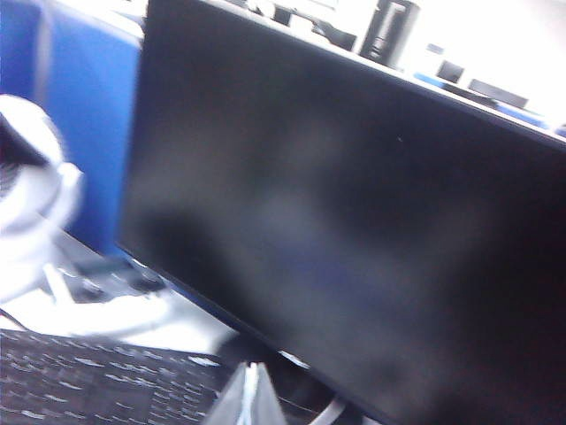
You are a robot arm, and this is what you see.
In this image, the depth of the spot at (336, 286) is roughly 44.5 centimeters.
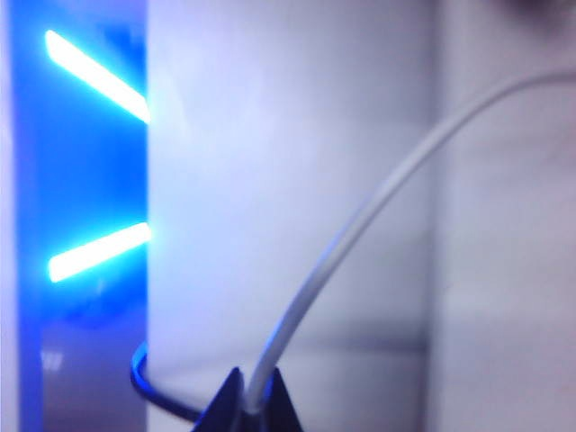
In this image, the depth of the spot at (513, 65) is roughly 14.4 centimeters.
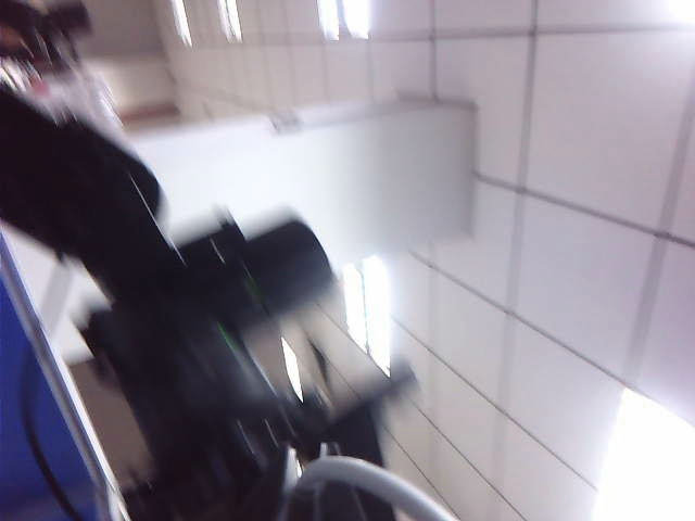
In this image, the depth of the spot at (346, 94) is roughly 253.3 centimeters.
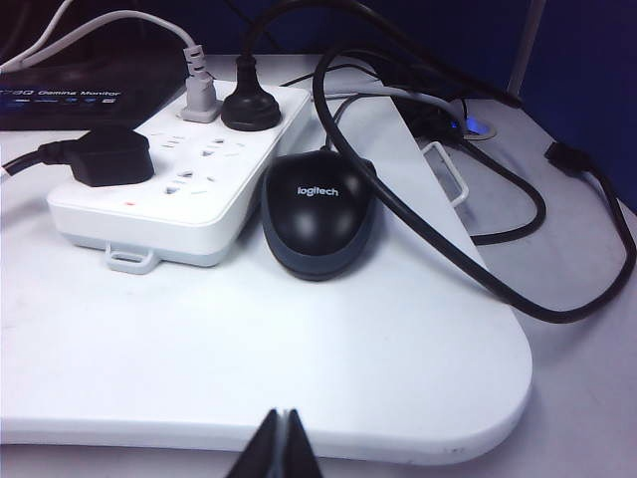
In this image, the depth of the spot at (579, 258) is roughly 33.4 centimeters.
